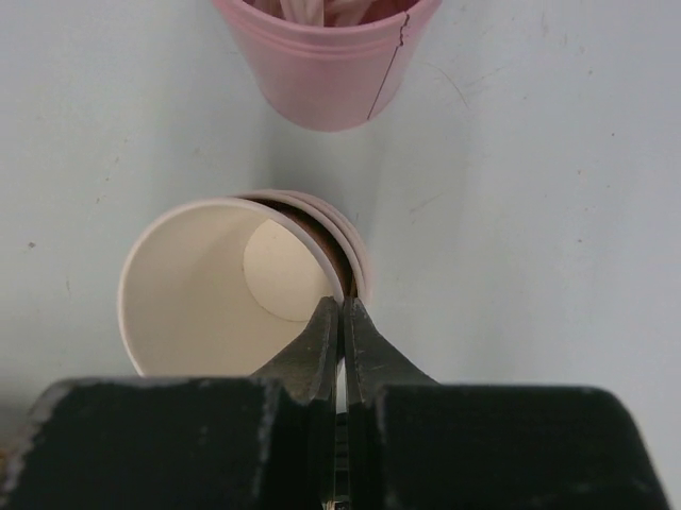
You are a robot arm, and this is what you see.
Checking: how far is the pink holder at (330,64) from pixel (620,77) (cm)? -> I get 24.0 cm.
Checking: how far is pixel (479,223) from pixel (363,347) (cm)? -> I get 22.1 cm.
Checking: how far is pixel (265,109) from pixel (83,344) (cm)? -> I get 20.8 cm.
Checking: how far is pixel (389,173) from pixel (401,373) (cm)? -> I get 22.2 cm.
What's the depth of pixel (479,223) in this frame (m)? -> Its depth is about 0.292 m.
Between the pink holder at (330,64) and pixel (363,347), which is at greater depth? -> I think the pink holder at (330,64).
